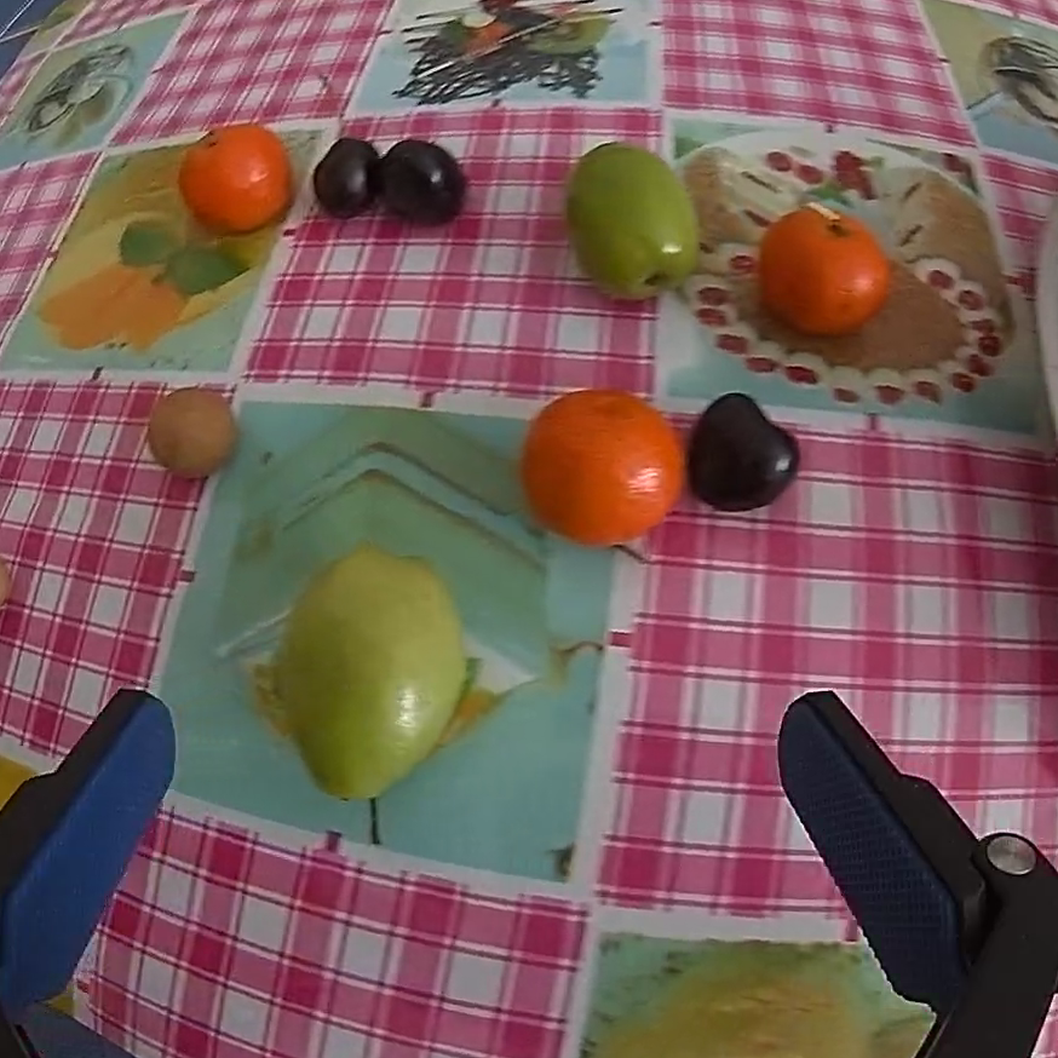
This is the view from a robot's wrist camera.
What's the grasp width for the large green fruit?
38mm
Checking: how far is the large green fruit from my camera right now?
142mm
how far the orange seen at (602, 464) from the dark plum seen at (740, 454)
34mm
